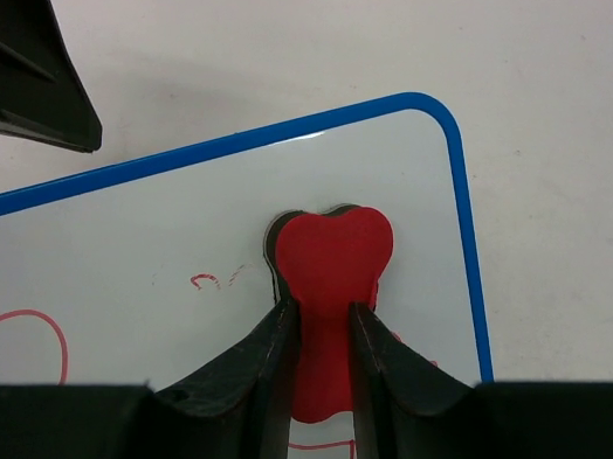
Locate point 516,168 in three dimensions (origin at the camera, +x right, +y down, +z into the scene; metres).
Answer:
(0.145, -0.042, 0.312)

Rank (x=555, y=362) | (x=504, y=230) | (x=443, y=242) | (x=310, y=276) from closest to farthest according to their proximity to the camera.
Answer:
(x=310, y=276), (x=443, y=242), (x=555, y=362), (x=504, y=230)

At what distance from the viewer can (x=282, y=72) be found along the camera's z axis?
1.114 ft

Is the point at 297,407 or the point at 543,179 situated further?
the point at 543,179

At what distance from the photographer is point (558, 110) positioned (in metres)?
0.332

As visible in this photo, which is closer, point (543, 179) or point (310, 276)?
point (310, 276)

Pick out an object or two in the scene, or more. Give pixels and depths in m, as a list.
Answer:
- red eraser (331, 249): 0.138 m

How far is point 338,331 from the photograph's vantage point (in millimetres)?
137

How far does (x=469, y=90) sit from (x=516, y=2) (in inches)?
4.08

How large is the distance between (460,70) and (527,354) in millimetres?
210

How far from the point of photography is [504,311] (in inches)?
10.76

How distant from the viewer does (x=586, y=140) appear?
1.058ft

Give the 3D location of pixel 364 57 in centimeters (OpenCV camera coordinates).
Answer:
(4.3, -12.8, 34.7)

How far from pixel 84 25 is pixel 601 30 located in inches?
15.86

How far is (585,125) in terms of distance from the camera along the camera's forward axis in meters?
0.327

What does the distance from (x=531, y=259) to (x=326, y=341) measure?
20.4cm

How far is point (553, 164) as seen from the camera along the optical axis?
0.314m

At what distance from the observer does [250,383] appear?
0.261ft
